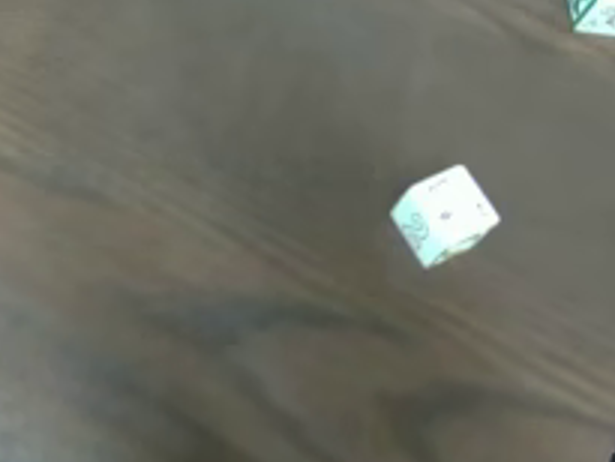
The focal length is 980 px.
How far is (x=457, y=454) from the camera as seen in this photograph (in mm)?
429

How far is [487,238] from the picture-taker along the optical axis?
1.561ft

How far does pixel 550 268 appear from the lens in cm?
47.7

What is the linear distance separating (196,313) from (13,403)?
3.36 inches

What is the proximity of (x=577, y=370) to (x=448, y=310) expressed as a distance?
60mm

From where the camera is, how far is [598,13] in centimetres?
53.1

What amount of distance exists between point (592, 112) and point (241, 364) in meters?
0.232

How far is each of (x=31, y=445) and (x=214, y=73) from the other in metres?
0.196

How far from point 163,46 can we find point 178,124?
4.5cm

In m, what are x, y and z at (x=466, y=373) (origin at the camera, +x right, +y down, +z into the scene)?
(0.066, 0.060, 0.445)

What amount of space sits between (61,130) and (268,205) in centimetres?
10.2

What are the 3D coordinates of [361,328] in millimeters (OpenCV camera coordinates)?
(21, 41, 440)

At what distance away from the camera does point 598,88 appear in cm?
52.9

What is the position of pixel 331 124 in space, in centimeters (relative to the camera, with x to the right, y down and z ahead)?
(1.0, -5.2, 47.9)

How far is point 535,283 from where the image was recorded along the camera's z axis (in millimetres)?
472

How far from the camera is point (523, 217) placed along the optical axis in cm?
48.5

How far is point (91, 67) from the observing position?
458mm

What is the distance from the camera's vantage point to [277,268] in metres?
0.441
